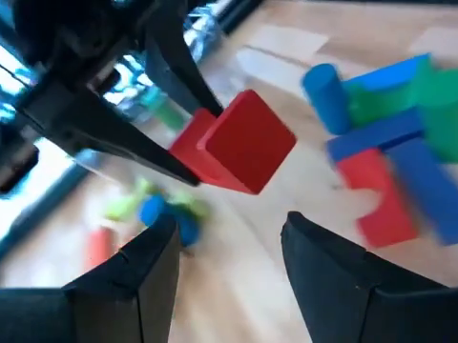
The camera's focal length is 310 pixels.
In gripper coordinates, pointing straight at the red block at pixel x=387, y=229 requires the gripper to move down.
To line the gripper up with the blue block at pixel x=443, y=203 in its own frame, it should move 13.6 centimeters right and 2.4 centimeters down.
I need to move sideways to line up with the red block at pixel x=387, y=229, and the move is 10.6 centimeters right.
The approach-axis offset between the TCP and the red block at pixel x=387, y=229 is 7.2 centimeters.
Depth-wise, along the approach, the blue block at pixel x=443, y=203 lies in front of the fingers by 7.2 centimeters.
